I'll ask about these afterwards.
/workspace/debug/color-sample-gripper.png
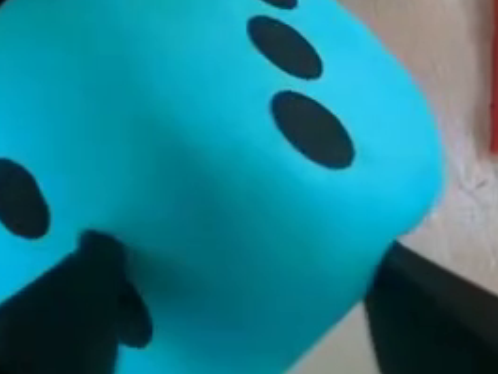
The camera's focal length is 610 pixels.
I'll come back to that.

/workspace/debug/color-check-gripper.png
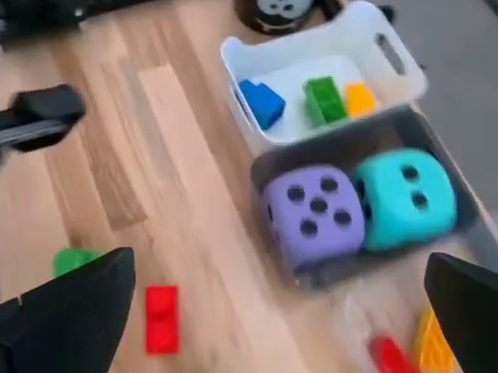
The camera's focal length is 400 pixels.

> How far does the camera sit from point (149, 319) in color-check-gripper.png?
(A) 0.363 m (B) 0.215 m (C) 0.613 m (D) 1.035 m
A
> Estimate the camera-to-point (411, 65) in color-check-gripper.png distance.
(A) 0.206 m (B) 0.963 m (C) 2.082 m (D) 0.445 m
D
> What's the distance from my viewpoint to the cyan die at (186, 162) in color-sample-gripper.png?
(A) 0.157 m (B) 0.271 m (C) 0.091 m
C
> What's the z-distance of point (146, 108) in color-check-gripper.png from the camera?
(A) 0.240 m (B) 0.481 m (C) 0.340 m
B
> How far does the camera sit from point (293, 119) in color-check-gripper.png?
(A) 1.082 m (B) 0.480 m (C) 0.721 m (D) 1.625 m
B
